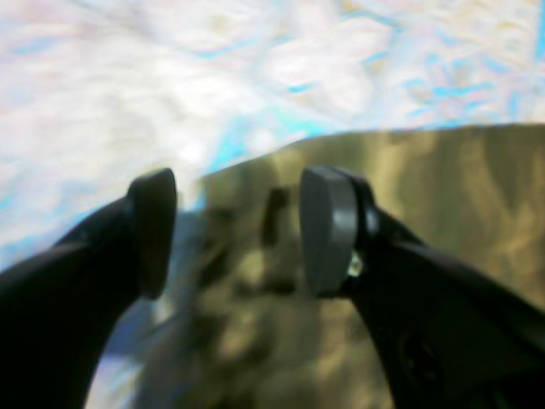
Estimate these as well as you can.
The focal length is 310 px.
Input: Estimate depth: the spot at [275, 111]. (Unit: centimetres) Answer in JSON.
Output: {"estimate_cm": 19.2}
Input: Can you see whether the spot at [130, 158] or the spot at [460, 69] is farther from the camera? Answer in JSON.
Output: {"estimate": "spot at [460, 69]"}
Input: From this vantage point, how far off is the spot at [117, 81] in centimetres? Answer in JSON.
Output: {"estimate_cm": 18.5}
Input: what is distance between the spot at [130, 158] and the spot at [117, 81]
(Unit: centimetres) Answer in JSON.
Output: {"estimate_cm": 5.0}
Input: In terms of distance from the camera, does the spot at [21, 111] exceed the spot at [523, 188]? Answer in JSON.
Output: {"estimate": false}
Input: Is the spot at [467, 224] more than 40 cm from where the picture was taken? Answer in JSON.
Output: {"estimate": false}
